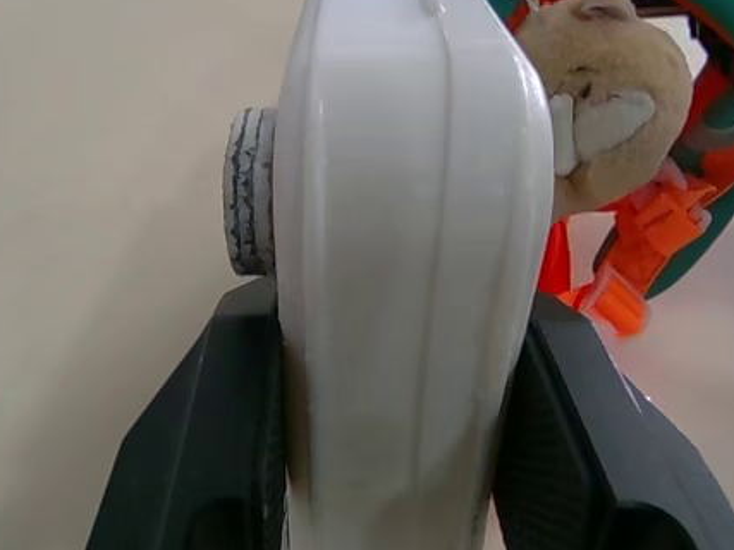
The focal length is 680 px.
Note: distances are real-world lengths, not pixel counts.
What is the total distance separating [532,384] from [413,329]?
1.3 cm

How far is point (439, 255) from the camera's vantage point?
6.2 centimetres

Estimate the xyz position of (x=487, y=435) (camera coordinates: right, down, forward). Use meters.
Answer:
(0.012, 0.017, 0.071)

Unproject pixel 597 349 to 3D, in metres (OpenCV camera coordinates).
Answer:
(0.023, 0.007, 0.068)

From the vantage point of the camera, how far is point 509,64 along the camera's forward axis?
0.205 feet

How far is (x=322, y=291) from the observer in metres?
0.063

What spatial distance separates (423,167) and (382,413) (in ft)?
0.084

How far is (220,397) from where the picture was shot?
61 millimetres

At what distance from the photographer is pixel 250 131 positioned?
82 millimetres

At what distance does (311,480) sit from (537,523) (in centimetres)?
2.4

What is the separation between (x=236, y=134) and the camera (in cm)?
8.3

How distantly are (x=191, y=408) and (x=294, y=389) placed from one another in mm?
13

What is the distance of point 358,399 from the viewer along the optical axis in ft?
0.225

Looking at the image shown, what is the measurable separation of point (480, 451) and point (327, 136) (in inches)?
1.44

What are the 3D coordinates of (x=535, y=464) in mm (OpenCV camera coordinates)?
(16, 18, 66)

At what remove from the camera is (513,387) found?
71 millimetres

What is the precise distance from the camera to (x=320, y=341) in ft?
0.216

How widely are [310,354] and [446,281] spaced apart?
0.015 metres
